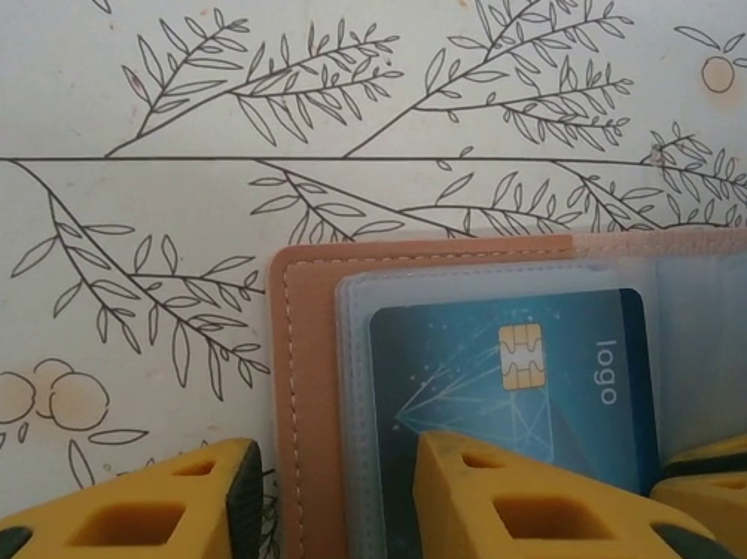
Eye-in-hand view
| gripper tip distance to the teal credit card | 40 mm. |
